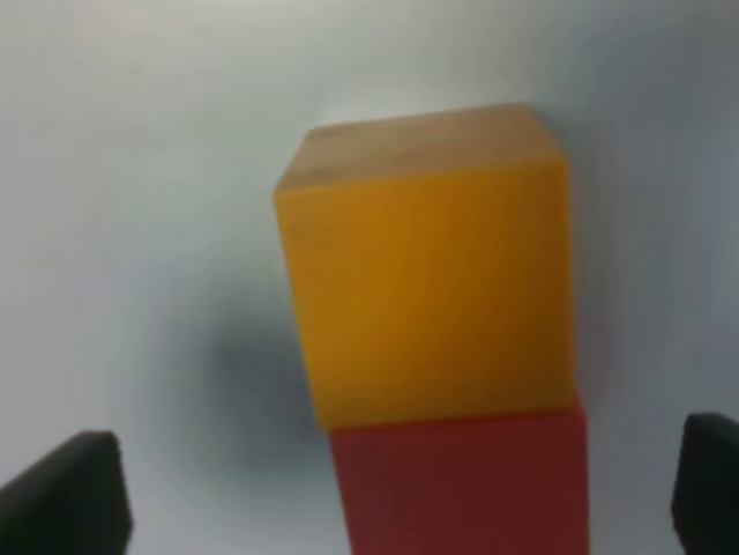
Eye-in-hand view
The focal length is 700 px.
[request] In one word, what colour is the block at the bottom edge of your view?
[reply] Red
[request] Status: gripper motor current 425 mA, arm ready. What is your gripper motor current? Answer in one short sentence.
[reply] My gripper motor current is 425 mA.
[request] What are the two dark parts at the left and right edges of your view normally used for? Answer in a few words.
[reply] Gripping and holding objects
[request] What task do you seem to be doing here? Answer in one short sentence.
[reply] I seem to be handling or stacking coloured cubes.
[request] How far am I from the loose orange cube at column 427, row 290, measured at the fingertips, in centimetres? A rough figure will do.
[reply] 3
